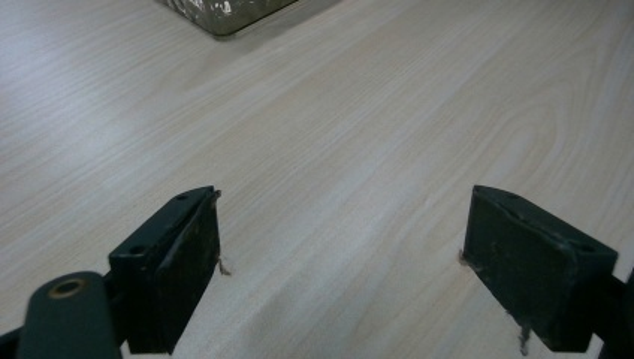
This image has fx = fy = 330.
Prompt: Of the two, the surface at (x=464, y=341) and the surface at (x=250, y=241), which is closest to the camera? Tell me briefly.
Response: The surface at (x=464, y=341) is nearer the lens.

Prompt: From the surface at (x=464, y=341), how far is the surface at (x=17, y=132)? Roughly is fine. Tell me briefly.
Response: I get 26cm.

Prompt: How far does the camera sit from the surface at (x=509, y=126)? Roughly is fine. Tell me briefly.
Response: Roughly 18cm.

